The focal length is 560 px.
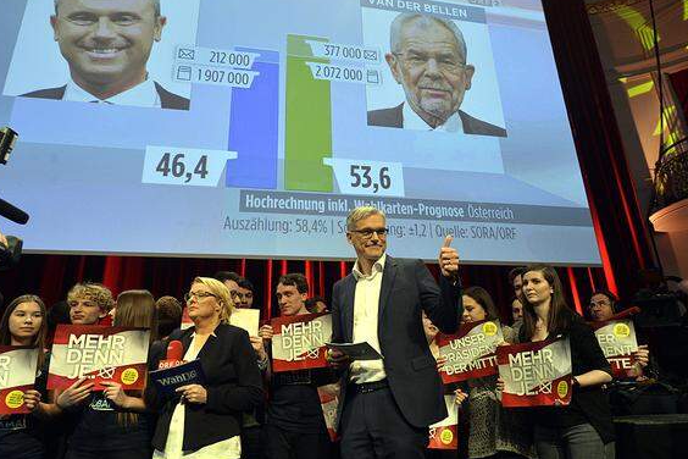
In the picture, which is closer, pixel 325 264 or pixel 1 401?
pixel 1 401

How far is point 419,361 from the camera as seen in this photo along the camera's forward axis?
203 cm

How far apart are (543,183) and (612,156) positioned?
141 inches

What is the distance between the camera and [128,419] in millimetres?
2424

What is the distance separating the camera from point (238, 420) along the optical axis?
7.61 feet

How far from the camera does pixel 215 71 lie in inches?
170

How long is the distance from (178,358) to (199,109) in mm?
2287

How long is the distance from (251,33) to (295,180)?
1.33m

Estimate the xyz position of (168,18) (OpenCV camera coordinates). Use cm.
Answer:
(-136, -164, 439)

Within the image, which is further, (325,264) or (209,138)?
(325,264)

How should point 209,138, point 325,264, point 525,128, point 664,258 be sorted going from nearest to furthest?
1. point 209,138
2. point 525,128
3. point 325,264
4. point 664,258

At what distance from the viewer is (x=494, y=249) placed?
14.0 ft

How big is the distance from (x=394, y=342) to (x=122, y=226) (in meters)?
2.41

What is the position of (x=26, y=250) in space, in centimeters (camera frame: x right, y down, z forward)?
(-201, 13, 358)

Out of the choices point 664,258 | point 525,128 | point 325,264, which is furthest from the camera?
point 664,258

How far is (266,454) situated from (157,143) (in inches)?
89.7

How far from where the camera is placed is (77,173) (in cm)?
379

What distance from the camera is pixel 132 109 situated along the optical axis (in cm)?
404

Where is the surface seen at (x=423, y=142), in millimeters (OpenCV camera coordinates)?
(640, -697, 4483)

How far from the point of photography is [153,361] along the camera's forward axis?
2554mm

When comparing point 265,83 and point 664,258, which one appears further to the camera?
point 664,258

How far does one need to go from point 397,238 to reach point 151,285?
2.67 m

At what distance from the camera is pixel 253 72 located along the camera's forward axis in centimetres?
439
